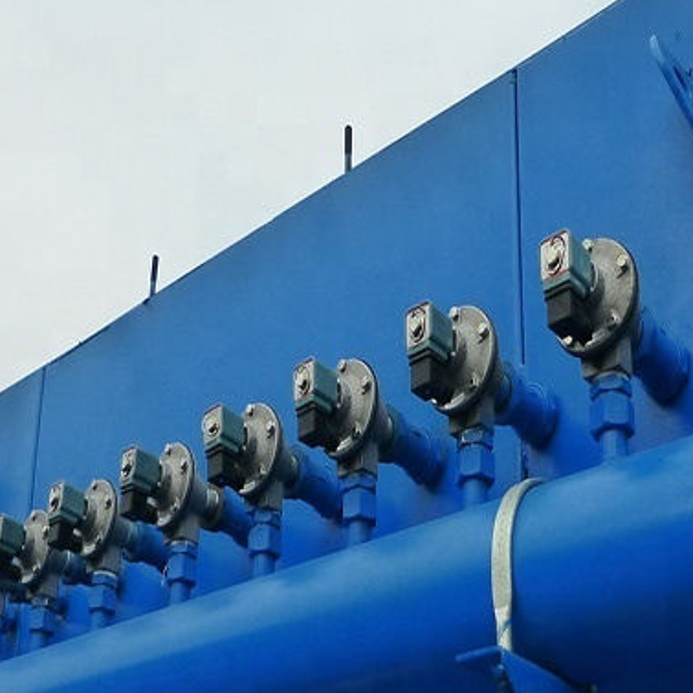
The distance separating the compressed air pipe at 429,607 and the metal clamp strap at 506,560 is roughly twelve centimetres.
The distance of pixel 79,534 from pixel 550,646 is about one hundred twelve centimetres.
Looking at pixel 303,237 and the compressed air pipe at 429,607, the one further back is pixel 303,237.
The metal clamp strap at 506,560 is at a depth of two hundred two centimetres.
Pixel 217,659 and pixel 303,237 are ninety-one centimetres apart.
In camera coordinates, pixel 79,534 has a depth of two hundred eighty-nine centimetres.
